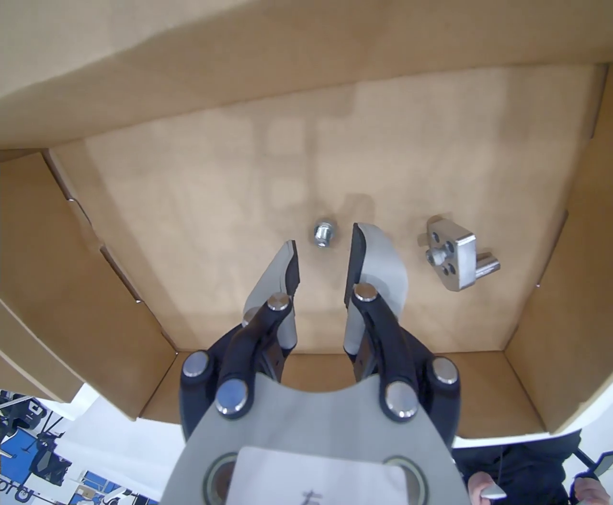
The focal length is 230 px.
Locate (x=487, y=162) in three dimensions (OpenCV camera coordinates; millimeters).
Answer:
(88, -39, 115)

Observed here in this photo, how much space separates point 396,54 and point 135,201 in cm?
15.9

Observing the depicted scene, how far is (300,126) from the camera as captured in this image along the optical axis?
0.113 m

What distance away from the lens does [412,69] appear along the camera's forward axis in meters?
0.092

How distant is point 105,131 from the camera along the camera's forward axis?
118 millimetres

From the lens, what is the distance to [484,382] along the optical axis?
16.8 cm

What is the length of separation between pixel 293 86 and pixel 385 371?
0.112 metres

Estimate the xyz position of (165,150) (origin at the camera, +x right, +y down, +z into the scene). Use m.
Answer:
(-0.082, -0.050, 0.122)

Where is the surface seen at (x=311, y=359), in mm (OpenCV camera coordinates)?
(-2, 105, 201)

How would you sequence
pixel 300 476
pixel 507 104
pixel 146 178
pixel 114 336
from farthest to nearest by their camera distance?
pixel 114 336
pixel 146 178
pixel 507 104
pixel 300 476

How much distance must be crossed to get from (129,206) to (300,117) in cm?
12.3

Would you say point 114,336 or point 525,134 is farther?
point 114,336

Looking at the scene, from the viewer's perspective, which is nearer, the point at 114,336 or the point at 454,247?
the point at 454,247

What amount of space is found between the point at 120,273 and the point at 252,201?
0.129m

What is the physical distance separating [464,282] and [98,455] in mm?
298

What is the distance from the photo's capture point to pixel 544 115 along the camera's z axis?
101 millimetres

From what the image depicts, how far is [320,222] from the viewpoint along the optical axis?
5.41 inches

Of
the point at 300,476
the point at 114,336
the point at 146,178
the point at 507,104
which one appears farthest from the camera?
the point at 114,336

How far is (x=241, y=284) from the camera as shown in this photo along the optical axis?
16.8cm

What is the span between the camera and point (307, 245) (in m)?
0.147

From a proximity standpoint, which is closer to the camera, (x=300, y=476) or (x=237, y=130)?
(x=300, y=476)

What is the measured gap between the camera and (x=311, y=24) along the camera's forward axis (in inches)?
2.06

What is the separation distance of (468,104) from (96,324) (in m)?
0.258
